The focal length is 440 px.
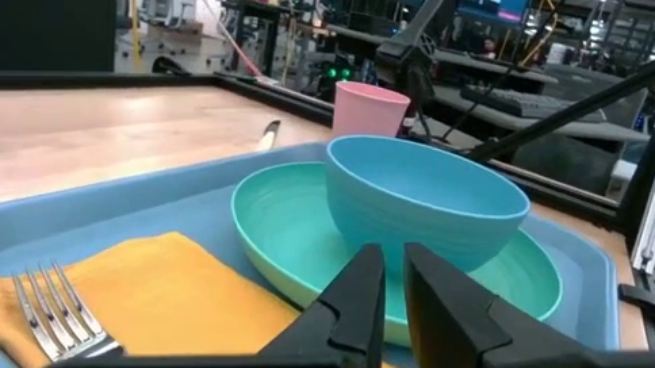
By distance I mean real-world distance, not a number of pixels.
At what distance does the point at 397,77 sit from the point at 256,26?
471.5 cm

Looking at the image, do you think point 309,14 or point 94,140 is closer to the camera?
point 94,140

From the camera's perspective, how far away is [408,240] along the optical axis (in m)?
0.265

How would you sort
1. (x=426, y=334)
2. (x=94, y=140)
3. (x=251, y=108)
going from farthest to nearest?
(x=251, y=108) → (x=94, y=140) → (x=426, y=334)

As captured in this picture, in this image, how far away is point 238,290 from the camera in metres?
0.267

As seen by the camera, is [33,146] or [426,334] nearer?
[426,334]

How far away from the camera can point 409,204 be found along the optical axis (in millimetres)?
252

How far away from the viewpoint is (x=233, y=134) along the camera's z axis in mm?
597

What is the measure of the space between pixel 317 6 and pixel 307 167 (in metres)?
4.995

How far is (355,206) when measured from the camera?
27.7cm

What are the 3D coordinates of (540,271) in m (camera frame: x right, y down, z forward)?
(0.164, 0.067, 0.329)

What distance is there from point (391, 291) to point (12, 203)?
0.826ft

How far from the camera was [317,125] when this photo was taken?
0.741 meters

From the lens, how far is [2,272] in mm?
252

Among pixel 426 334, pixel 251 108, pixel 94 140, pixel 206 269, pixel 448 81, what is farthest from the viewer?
pixel 448 81

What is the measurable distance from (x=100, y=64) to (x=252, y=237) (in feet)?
8.135

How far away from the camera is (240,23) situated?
187.66 inches

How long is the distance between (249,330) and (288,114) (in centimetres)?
56.8

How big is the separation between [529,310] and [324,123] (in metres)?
0.518

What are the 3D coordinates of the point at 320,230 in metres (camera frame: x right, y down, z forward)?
(-0.006, 0.039, 0.371)

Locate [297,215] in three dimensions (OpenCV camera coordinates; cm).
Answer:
(-2.6, 2.7, 37.8)

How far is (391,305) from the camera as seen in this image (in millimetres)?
290

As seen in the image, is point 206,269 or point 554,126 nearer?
point 206,269
